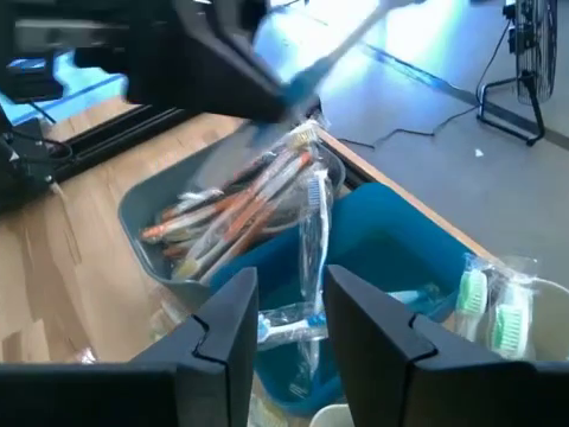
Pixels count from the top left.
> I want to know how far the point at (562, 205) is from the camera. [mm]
That's 1423 mm.
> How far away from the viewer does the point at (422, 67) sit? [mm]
Roughly 2146 mm.
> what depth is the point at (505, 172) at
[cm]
Close to 156.0 cm.
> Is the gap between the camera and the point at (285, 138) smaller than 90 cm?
yes
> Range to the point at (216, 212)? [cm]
Depth: 39.6 cm.
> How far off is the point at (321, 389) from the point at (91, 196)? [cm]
approx 41.3 cm
